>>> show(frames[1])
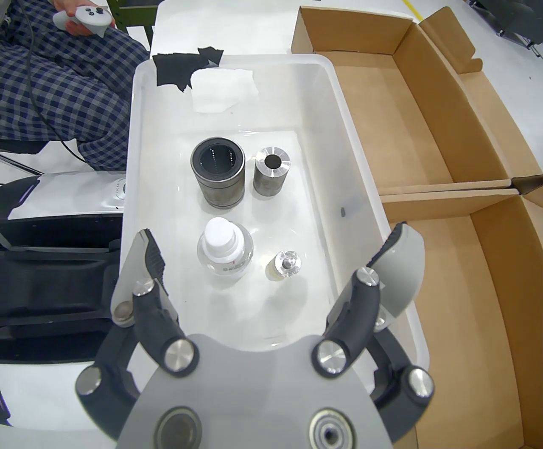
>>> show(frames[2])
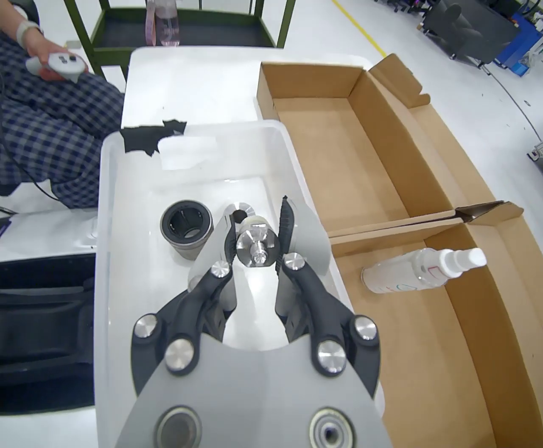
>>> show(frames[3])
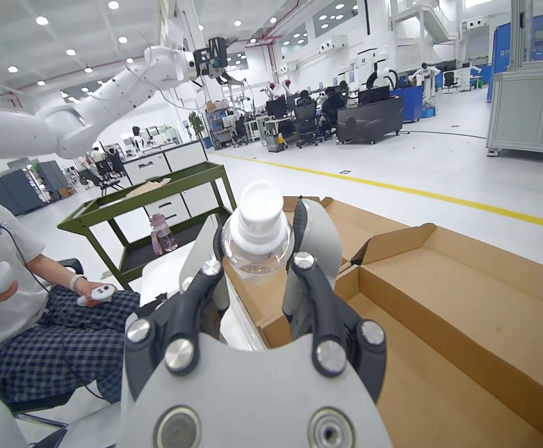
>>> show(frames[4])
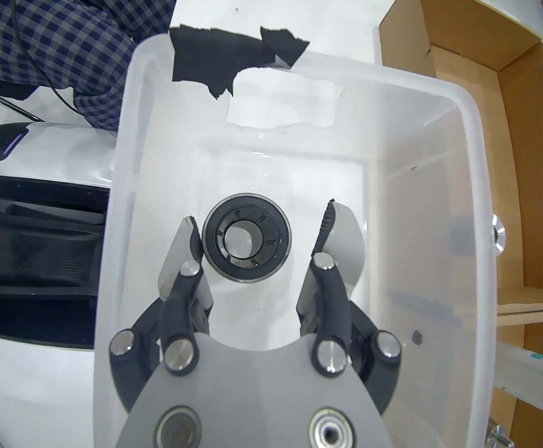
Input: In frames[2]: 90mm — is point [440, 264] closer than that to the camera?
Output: Nope.
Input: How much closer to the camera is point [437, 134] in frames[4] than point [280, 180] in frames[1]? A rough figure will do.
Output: 89mm.
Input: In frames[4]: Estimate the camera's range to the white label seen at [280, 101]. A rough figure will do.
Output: 194mm.
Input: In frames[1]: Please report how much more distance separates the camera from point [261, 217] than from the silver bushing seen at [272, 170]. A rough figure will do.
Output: 37mm.
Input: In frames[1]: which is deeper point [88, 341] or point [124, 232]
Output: Point [88, 341].
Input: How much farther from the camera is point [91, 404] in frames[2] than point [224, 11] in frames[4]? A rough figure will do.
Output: 130mm.
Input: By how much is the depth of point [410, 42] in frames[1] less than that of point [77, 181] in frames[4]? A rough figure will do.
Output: 56mm.
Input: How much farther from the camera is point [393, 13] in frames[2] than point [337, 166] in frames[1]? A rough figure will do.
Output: 2579mm.
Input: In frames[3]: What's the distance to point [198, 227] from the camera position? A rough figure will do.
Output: 1290mm.
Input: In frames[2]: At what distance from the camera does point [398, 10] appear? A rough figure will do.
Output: 2936mm.
